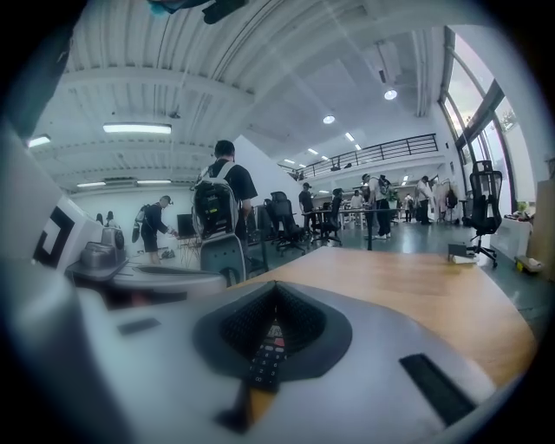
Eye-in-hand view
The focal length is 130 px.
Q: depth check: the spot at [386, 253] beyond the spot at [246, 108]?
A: no
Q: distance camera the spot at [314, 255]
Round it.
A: 0.85 m.
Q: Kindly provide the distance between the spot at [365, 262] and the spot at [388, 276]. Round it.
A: approx 0.19 m
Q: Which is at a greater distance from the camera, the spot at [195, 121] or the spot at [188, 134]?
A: The spot at [188, 134] lies farther out.
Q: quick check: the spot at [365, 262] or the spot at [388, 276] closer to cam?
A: The spot at [388, 276] is in front.
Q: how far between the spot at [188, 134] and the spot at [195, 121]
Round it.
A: Around 0.51 m.
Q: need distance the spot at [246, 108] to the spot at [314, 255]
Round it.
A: Best guess: 2.25 m.
